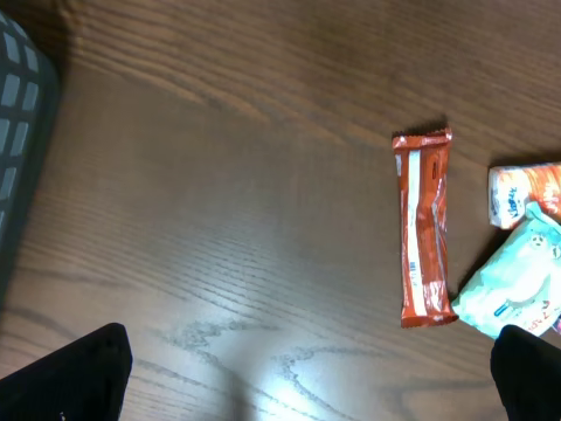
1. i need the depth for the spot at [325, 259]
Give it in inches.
14.0 in
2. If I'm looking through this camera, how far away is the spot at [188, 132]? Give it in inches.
14.0 in
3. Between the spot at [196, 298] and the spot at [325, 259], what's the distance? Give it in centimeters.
12.8 cm
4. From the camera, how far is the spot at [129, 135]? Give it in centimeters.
35.8 cm
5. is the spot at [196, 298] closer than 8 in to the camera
no
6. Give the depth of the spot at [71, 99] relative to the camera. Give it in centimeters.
35.8 cm
